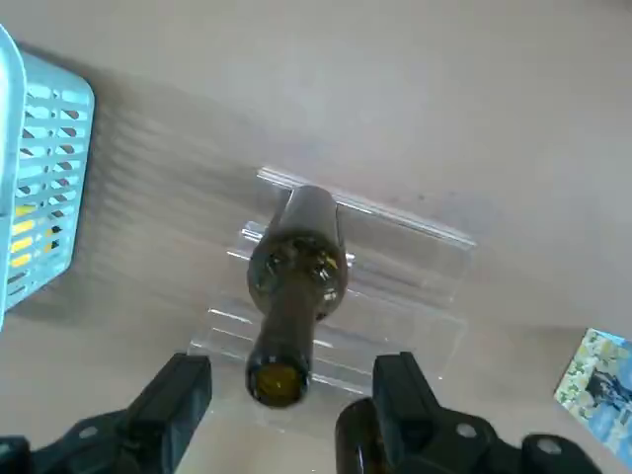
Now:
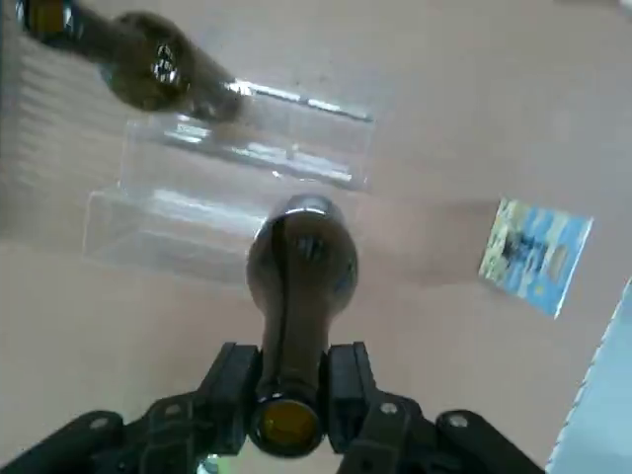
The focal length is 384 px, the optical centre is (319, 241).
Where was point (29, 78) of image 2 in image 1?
[114, 175]
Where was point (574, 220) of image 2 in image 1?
out of view
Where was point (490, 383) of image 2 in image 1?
out of view
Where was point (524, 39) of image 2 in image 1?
out of view
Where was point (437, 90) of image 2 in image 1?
[540, 217]
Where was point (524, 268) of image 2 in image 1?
[617, 418]
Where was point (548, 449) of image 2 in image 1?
out of view
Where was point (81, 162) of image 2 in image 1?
[160, 260]
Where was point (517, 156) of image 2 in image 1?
[613, 287]
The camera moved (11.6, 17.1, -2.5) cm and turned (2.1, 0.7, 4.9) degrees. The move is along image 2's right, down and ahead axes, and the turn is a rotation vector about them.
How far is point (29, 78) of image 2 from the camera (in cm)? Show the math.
Same point in image 1: (114, 175)
Lens distortion: small
With the camera's turn undone = (114, 175) rotated by (-2.1, -0.7, -4.9) degrees = (105, 207)
Shift in y = 207 - 78 = 129 px
Pixels from centre = 207 - 241 = -34 px
Depth = (focal length * move down - pixels from centre * move ahead) / shift = (384 * 17.1 - (-34) * (-2.5)) / 129 = (6566.4 - 85) / 129 = 6481.4 / 129 = 50.2 cm
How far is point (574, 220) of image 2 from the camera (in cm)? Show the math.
Same point in image 1: out of view, so can't triangulate
Estimated depth ~ 43.4 cm
